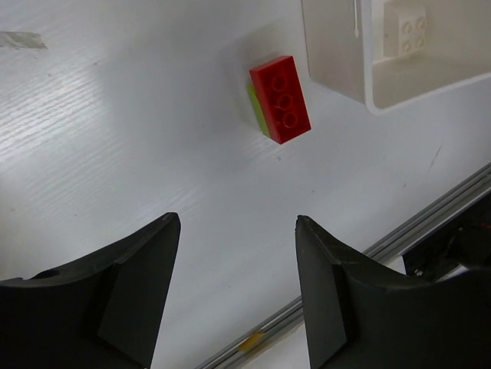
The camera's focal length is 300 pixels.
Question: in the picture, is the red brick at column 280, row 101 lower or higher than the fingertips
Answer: Higher.

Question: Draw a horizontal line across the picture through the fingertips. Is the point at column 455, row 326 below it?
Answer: Yes.

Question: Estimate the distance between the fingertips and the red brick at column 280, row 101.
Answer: About 13.3 centimeters.

